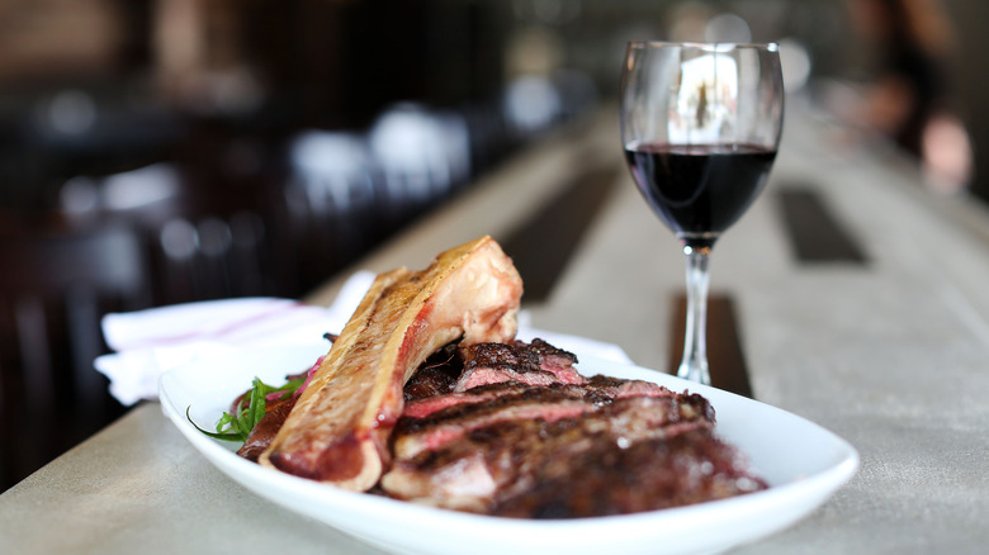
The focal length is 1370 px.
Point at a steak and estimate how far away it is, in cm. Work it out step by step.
Location: (559, 442)
Endpoints: (392, 435), (742, 458)
Size in the image = √((742 − 392)² + (458 − 435)²) = 351 px
True size ≈ 14.0 cm
Distance = focal length × true size / size in the image = 1370 × 14.0 / 351 = 54.6 cm
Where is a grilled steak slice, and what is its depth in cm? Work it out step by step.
Location: (526, 446)
Endpoints: (382, 479), (709, 408)
Size in the image = √((709 − 382)² + (479 − 408)²) = 335 px
True size ≈ 13.5 cm
Distance = focal length × true size / size in the image = 1370 × 13.5 / 335 = 55.2 cm
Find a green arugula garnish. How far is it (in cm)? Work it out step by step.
Location: (249, 411)
Endpoints: (207, 435), (304, 374)
Size in the image = √((304 − 207)² + (435 − 374)²) = 115 px
True size ≈ 5.6 cm
Distance = focal length × true size / size in the image = 1370 × 5.6 / 115 = 66.7 cm
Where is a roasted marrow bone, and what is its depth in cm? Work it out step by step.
Location: (391, 359)
Endpoints: (289, 473), (500, 247)
Size in the image = √((500 − 289)² + (473 − 247)²) = 309 px
True size ≈ 14.1 cm
Distance = focal length × true size / size in the image = 1370 × 14.1 / 309 = 62.5 cm
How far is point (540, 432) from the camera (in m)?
0.55
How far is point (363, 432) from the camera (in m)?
0.55
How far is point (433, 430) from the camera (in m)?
0.56
